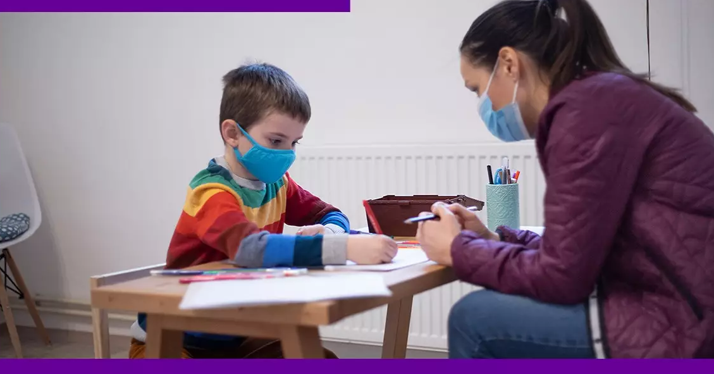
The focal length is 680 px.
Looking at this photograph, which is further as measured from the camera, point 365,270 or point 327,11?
point 327,11

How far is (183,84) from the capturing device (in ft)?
8.57

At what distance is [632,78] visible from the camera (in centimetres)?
90

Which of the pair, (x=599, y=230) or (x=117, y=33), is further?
(x=117, y=33)

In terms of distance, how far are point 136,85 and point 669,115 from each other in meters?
2.27

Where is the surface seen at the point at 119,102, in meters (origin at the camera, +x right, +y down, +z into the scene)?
(-0.96, -0.34, 2.76)

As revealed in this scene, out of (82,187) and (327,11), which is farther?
(82,187)

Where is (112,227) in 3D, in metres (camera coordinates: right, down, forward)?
(-1.01, 0.17, 2.82)

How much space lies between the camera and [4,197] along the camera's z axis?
2.83 metres

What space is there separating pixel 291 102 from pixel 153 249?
5.40 feet

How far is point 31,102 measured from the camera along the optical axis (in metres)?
2.97

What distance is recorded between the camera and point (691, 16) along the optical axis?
1.92 metres

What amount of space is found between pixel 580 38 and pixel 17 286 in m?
2.66

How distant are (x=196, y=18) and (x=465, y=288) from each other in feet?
4.67

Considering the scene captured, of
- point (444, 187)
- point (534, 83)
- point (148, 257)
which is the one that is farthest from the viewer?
point (148, 257)

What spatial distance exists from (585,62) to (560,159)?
0.22 meters

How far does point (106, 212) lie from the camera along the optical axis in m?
2.83

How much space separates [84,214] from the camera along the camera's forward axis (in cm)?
289

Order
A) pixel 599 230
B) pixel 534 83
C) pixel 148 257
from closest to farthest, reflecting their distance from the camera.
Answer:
pixel 599 230 < pixel 534 83 < pixel 148 257

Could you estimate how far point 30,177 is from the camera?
2.80 meters

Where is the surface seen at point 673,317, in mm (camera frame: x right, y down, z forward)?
(376, 154, 813)

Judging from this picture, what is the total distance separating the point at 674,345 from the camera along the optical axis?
80cm

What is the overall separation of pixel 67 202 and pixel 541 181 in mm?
1995
